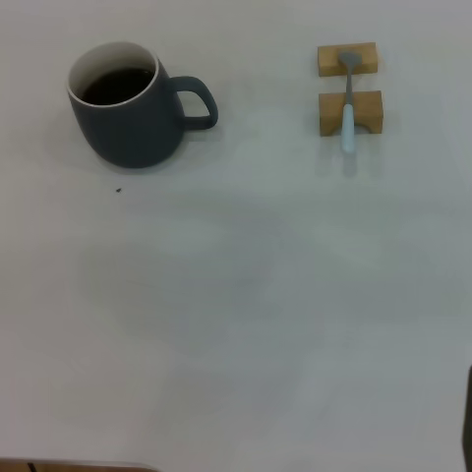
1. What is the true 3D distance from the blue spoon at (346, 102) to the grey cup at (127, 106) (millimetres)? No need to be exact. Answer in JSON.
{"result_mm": 199}
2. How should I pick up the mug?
Grip it by the handle and keep it upright so the dark liquid inside doesn't spill.
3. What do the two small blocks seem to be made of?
Wood
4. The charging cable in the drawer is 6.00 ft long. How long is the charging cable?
6.00 ft
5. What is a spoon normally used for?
It is normally used for stirring, scooping or eating food.
